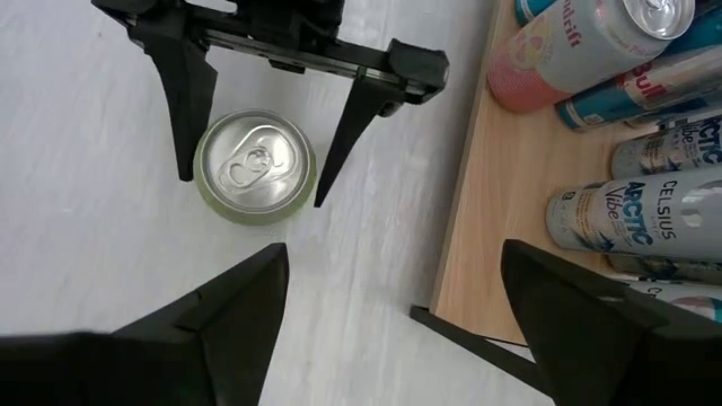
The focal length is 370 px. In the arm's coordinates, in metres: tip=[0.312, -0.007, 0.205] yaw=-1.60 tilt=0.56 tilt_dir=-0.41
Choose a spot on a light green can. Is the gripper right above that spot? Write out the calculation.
Light green can: pixel (253, 166)
Going straight down, the gripper lands at: (313, 261)
Offset right in the picture ≈ -0.048 m
Offset up in the picture ≈ 0.052 m
Picture right, in the arm's axes = (cos(yaw), sin(yaw)) = (cos(-1.60), sin(-1.60)) = (-0.029, -1.000)
Picture up, in the arm's axes = (-sin(yaw), cos(yaw)) = (1.000, -0.029)
Move = offset right * picture right + offset up * picture up = -0.048 * (-0.029, -1.000) + 0.052 * (1.000, -0.029) = (0.053, 0.046) m
Goal = tip + move = (0.312, -0.007) + (0.053, 0.046) = (0.365, 0.039) m
Distance to move = sqrt(0.053^2 + 0.046^2) = 0.070 m
Lined up (within 0.02 m)? 0.070 >= 0.02, so no
